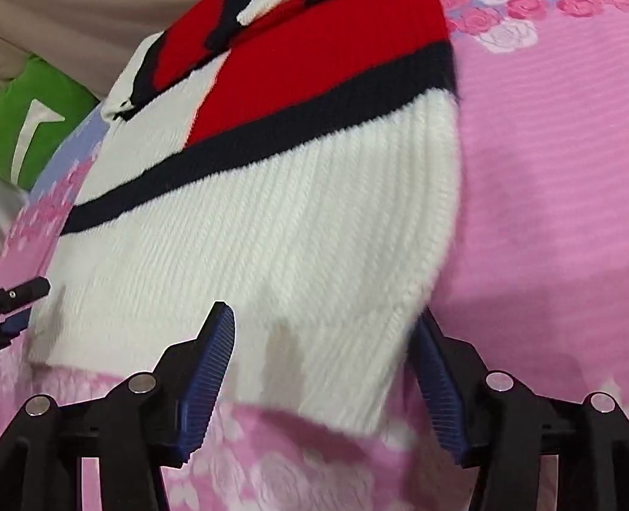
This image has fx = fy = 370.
### Distance of the spot at pixel column 267, row 156 relative to the scale @ column 142, row 48 (centimetres)? Roughly is fine. Number only.
Not visible

### the depth at the spot at pixel column 454, row 17 (centimetres)? Roughly is fine. Number only.
19

### Point to the sweater, then give the depth in centimetres.
column 290, row 198, 18 cm

